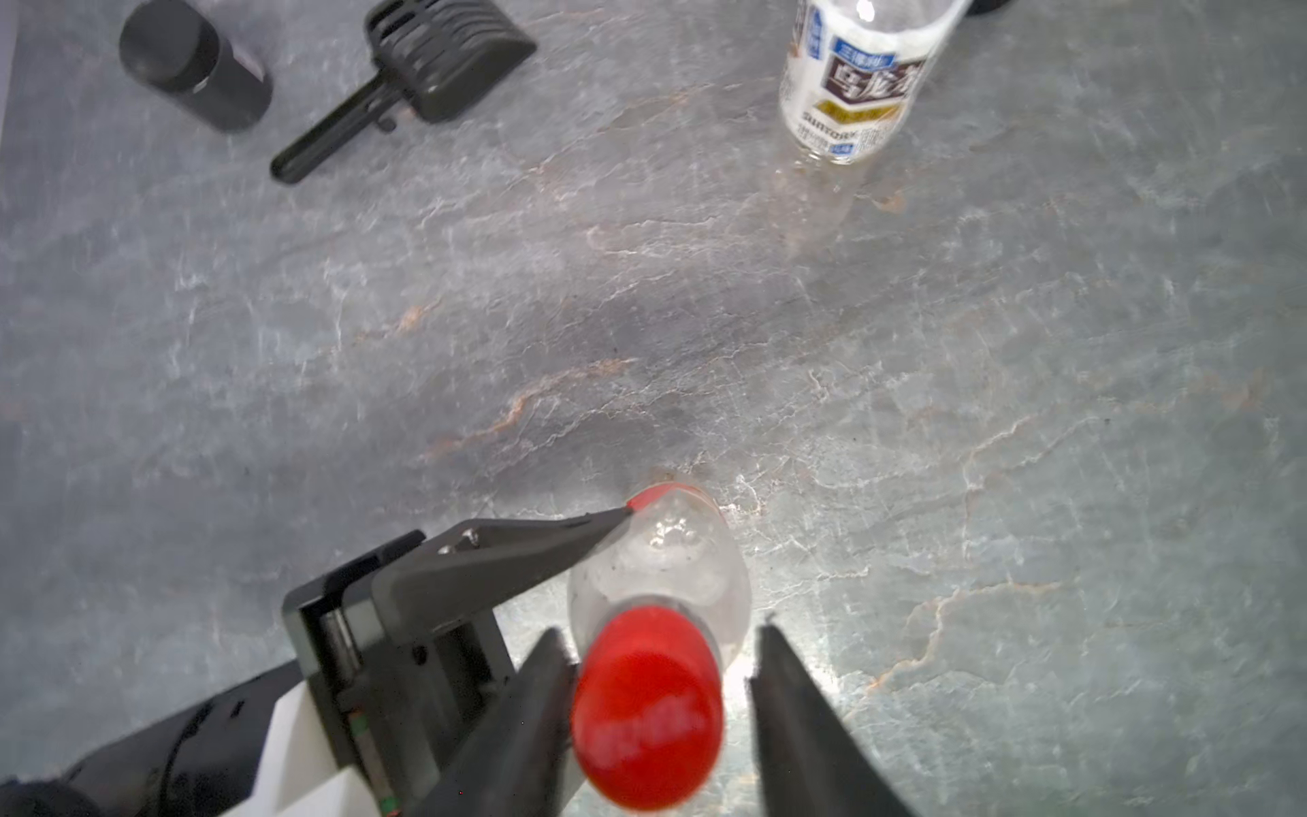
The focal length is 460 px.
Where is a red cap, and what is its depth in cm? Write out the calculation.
Position in the image: (647, 705)
Opposite edges: (572, 707), (722, 707)
Size in the image = 722 - 572 = 150 px
Physical size ≈ 2.7 cm
Depth = focal length × physical size / size in the image = 460 × 2.7 / 150 = 8.3 cm
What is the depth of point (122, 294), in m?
0.390
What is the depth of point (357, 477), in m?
0.352
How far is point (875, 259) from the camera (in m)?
0.339
